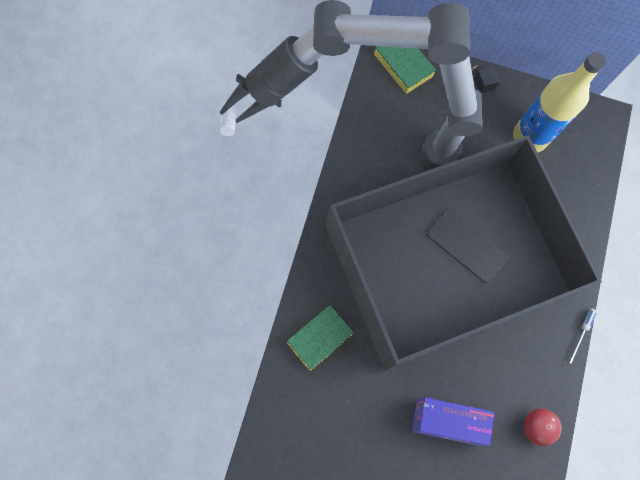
How much distance separates the camera from the sponge @ x=405, y=66? 1.44 meters
If you stretched a string from point x=454, y=189 straight to the sponge @ x=405, y=66, how long would it be? 0.27 meters
Camera distance of the bottle @ x=559, y=103? 1.25 meters
Between the bottle @ x=559, y=103 and the screwdriver @ x=585, y=327, what's the distance? 0.42 meters
What's the z-distance of the box @ x=453, y=421 from the camera? 1.21 meters
how far away is point x=106, y=190 from the camera in this shot 2.13 meters
Point x=454, y=189 vs point x=84, y=313, which is nearer the lens? point x=454, y=189
